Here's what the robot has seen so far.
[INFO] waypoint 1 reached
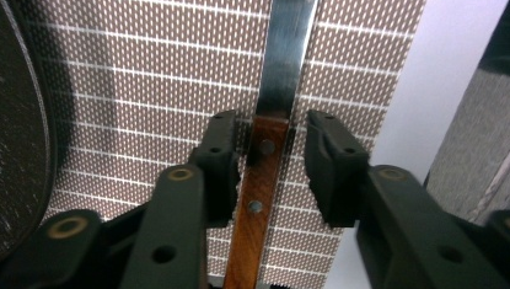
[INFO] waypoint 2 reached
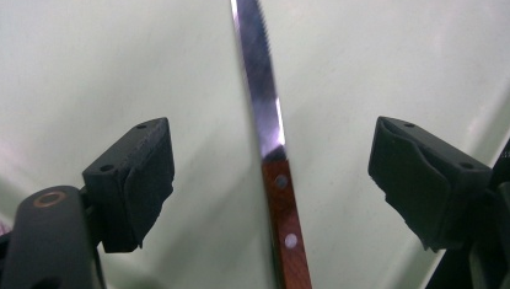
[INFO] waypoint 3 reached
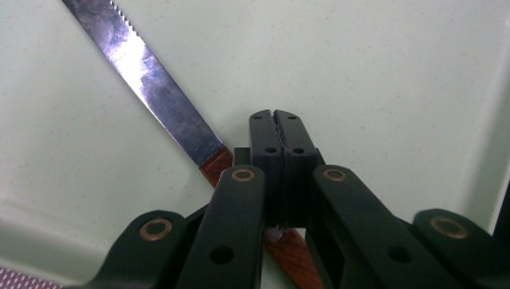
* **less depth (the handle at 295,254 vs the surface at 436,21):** The handle at 295,254.
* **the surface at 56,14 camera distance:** 9.9 centimetres.
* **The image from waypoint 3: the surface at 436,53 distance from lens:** 12.9 centimetres.
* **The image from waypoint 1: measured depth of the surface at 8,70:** 8.9 centimetres.
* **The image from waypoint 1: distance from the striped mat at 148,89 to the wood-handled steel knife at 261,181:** 5.9 centimetres.
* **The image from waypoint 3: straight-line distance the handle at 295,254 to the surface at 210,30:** 9.5 centimetres.
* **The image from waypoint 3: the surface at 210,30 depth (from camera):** 11.0 centimetres.
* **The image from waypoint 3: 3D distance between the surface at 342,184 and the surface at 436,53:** 10.2 centimetres.
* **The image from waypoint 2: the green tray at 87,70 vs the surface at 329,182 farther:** The surface at 329,182.
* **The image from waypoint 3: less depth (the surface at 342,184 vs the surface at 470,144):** The surface at 342,184.
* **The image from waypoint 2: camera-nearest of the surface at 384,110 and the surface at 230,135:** The surface at 230,135.
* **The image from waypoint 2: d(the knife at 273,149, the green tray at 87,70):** 9.1 centimetres.
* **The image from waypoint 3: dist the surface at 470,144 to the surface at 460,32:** 5.6 centimetres.
